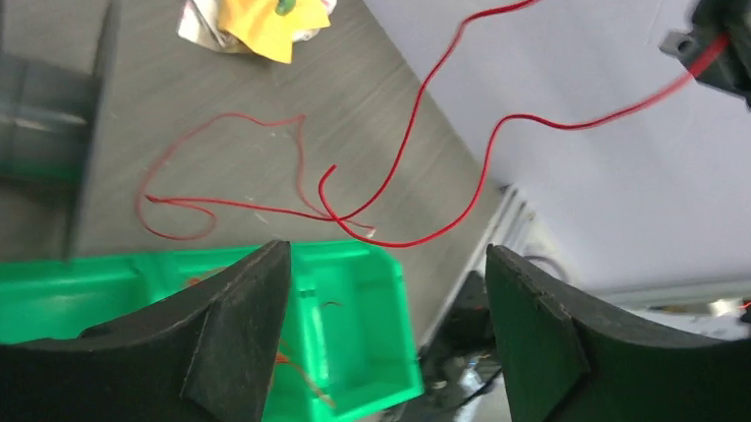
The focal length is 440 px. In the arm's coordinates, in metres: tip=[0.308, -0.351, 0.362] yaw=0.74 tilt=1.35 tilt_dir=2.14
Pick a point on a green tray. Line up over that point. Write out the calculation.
Green tray: at (33, 299)
Where the gripper would land: (156, 334)
Offset right in the picture ≈ -0.096 m
Offset up in the picture ≈ 0.018 m
Picture right, in the arm's axes = (cos(yaw), sin(yaw)) = (cos(0.74), sin(0.74)) = (0.738, 0.674)
Picture up, in the arm's axes = (-sin(yaw), cos(yaw)) = (-0.674, 0.738)
Move = offset right · picture right + offset up · picture up = -0.096 · (0.738, 0.674) + 0.018 · (-0.674, 0.738) = (-0.083, -0.051) m
Goal = tip + move = (0.308, -0.351) + (-0.083, -0.051) = (0.225, -0.402) m
Distance to move = √((-0.083)² + (-0.051)²) = 0.097 m
Lined up already (within 0.02 m)? 0.097 ≥ 0.02, so no
